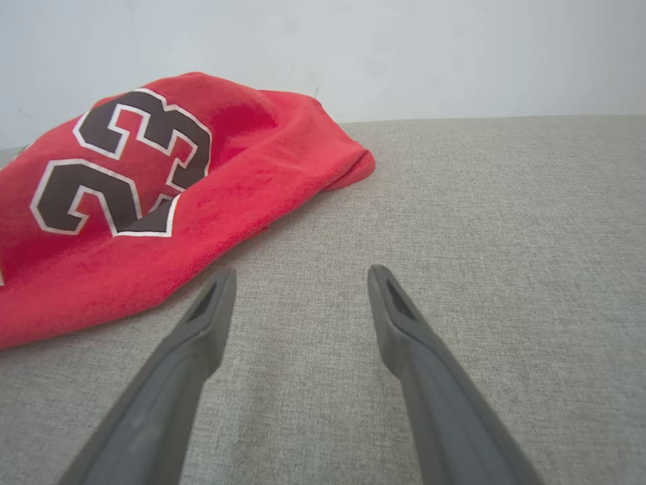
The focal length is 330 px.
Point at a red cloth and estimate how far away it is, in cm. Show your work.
Pixel: (27, 258)
Endpoints: (62, 124), (143, 309)
Span in the image = sqrt((143 - 62)^2 + (309 - 124)^2) = 202 px
Physical span: about 10.4 cm
Depth = focal length * physical span / span in the image = 330 * 10.4 / 202 = 17.0 cm
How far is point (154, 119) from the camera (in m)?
0.18
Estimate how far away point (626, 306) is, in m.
0.15
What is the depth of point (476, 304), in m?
0.16
